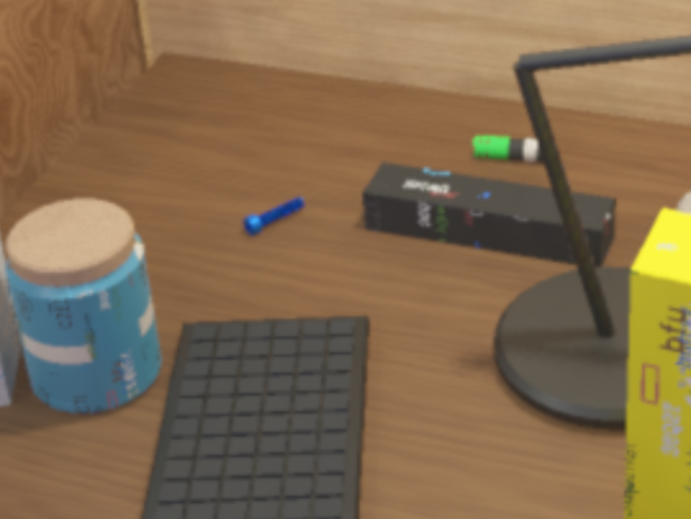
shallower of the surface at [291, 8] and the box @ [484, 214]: The box @ [484, 214].
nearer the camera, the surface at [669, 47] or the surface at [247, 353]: The surface at [669, 47].
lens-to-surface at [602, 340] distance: 107.5 centimetres.
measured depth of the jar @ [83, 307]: 102.9 centimetres.
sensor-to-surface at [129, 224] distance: 104.8 centimetres.
